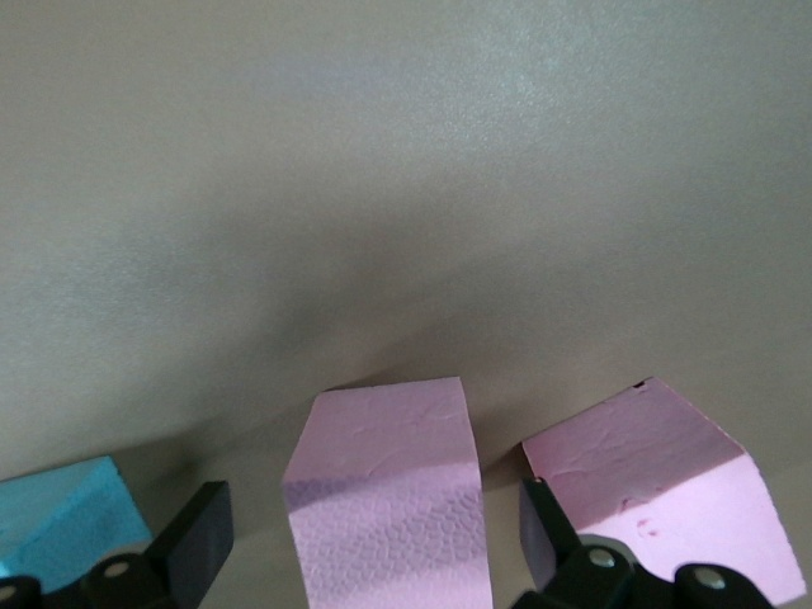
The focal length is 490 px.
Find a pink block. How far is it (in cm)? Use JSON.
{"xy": [382, 485], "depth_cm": 14.2}
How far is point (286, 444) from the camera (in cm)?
21.0
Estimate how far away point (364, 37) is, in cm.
16.6
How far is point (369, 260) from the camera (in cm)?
18.8
